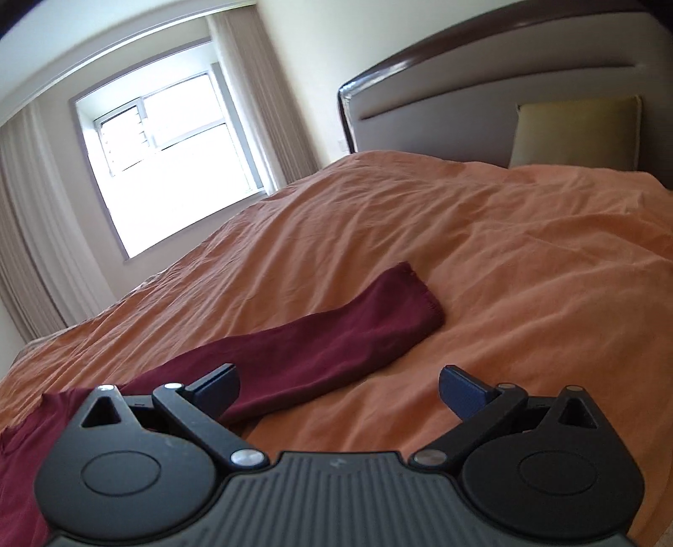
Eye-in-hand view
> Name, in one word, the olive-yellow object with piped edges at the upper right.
Pillow
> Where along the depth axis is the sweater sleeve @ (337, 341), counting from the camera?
Approximately 24.6 cm.
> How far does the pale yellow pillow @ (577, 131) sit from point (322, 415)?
About 74.3 cm.
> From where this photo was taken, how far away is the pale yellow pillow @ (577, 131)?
Looks like 46.9 cm.
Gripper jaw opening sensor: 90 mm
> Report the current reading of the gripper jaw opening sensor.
The gripper jaw opening reads 90 mm.
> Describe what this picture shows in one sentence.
A black gripper is in front of a bed with an orange cover, a maroon garment lying on it, and a bright window in the background.
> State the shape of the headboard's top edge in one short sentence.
The top edge of the headboard is curved.
